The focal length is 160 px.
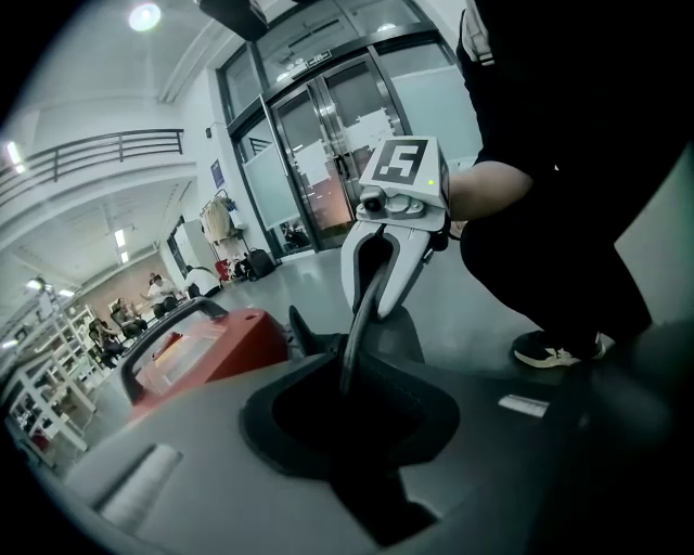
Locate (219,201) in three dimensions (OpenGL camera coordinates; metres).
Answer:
(-1.950, 1.142, -2.018)

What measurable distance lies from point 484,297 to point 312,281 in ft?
4.290

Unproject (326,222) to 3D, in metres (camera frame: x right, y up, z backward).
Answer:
(-0.291, 0.775, -2.338)

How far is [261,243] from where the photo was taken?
2644 mm

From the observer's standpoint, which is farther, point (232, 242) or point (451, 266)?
point (232, 242)

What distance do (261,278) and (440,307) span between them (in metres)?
2.349

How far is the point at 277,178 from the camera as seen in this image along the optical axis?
2222mm

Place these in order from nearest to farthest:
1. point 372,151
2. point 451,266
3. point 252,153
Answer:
point 451,266 < point 372,151 < point 252,153

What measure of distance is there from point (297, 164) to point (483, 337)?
2674 mm

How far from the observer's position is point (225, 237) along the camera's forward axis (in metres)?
2.105

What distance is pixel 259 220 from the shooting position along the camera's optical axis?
261.7cm

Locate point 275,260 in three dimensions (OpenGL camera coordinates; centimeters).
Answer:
(-128.1, 26.4, -282.5)

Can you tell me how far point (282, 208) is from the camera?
8.046 ft

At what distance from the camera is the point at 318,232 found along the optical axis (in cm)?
245.6

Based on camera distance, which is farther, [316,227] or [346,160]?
[316,227]

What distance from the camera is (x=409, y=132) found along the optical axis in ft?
4.766

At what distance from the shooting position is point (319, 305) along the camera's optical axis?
3.520 ft

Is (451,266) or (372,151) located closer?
(451,266)

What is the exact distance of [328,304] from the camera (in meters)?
1.048

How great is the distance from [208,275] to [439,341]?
336.7 cm

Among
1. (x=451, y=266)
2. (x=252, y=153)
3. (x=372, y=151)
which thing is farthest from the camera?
(x=252, y=153)

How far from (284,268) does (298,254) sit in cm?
42.4

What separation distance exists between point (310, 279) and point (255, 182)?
2.151 m
